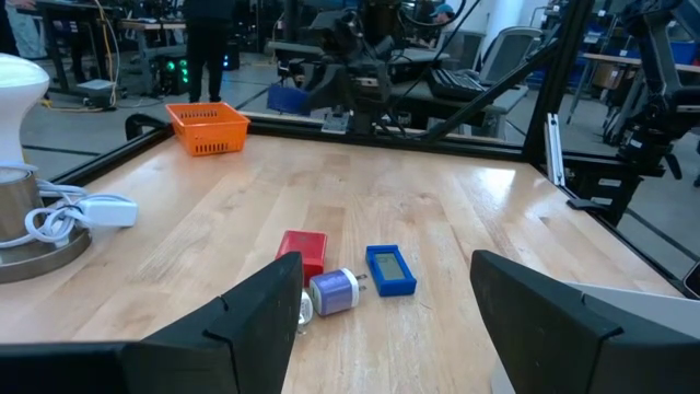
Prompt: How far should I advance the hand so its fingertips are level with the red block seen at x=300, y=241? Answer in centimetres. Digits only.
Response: 22.5

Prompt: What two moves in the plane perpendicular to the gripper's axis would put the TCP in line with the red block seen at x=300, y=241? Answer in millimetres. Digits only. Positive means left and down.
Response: 64, 105

